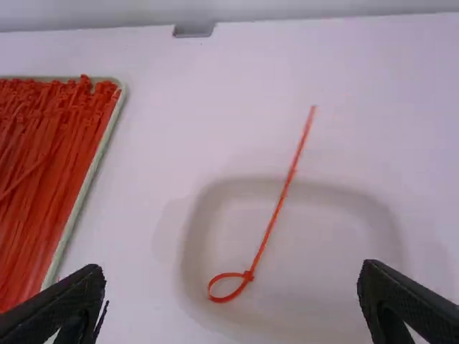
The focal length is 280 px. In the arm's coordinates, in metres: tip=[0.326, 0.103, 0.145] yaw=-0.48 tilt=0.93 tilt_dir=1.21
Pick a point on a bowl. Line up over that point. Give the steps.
Bowl: pixel (337, 244)
Where the gripper would land: (265, 301)
Gap right in the image ≈ 0.069 m
Gap up in the image ≈ 0.047 m
Image right, in the arm's axes = (cos(yaw), sin(yaw)) = (cos(-0.48), sin(-0.48)) = (0.887, -0.462)
Image up, in the arm's axes = (-sin(yaw), cos(yaw)) = (0.462, 0.887)
Move = gap right · image right + gap up · image up = 0.069 · (0.887, -0.462) + 0.047 · (0.462, 0.887) = (0.083, 0.010) m
Target = tip + move = (0.326, 0.103) + (0.083, 0.010) = (0.409, 0.113) m
Distance to move = √(0.083² + 0.010²) = 0.084 m
Lined up before the move (within 0.02 m)? 0.084 ≥ 0.02, so no
